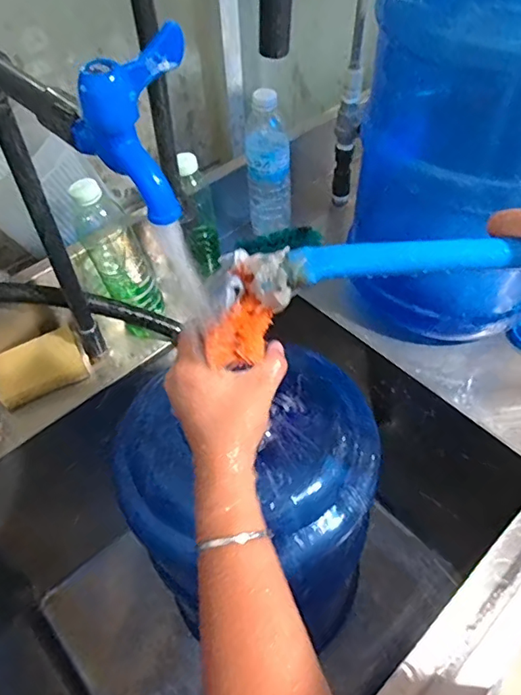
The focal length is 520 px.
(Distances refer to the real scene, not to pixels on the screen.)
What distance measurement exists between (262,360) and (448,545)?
2.007ft

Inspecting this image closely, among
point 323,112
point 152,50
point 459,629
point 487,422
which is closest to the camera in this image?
point 152,50

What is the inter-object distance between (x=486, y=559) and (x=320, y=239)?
0.459 m

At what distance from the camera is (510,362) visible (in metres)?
0.642

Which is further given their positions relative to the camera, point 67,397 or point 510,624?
point 67,397

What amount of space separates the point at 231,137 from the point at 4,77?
1.666 ft

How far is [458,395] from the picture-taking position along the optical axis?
607mm

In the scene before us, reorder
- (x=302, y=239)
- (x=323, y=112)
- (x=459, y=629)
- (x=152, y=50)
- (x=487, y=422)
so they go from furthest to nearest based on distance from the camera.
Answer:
(x=323, y=112)
(x=302, y=239)
(x=487, y=422)
(x=459, y=629)
(x=152, y=50)

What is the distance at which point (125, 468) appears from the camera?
470 millimetres

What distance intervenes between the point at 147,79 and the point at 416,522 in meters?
0.779

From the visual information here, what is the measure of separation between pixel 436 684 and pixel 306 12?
89.4 cm

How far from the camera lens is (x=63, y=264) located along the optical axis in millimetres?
540

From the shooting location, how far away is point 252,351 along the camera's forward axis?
0.376 metres

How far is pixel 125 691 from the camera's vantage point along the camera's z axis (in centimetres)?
74.6

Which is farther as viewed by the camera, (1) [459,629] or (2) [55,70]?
(2) [55,70]

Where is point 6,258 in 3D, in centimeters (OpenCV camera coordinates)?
(-35.8, -12.5, 73.0)

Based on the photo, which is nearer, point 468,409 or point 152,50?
point 152,50

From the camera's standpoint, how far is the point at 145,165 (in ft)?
0.970

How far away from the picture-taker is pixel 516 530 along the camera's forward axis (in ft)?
1.662

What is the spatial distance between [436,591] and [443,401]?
37.6 cm

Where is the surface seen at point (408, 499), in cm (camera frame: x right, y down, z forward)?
(24.7, 25.5, 86.5)

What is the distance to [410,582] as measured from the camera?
81.8 centimetres

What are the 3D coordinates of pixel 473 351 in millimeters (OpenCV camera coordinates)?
(265, 5, 644)
